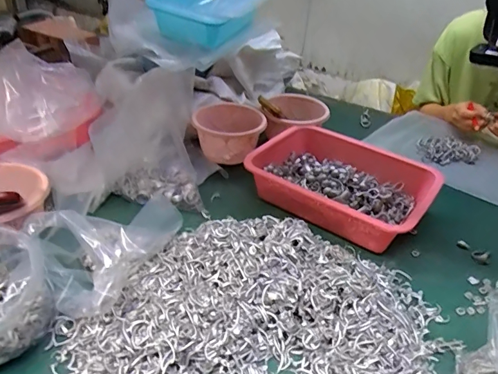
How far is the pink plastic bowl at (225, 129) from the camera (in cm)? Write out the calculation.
Opposite edges: (192, 125), (266, 125)
Actual span ≈ 15.2 cm
Span in pixels = 266 - 192 = 74 px
Focal length ≈ 430 px
Depth = focal length * actual span / span in pixels = 430 * 15.2 / 74 = 88.3 cm
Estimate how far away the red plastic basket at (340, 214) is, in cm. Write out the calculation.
Opposite edges: (263, 144), (421, 218)
Actual span ≈ 31.5 cm
Span in pixels = sqrt((421 - 263)^2 + (218 - 144)^2) = 174 px
Depth = focal length * actual span / span in pixels = 430 * 31.5 / 174 = 77.8 cm
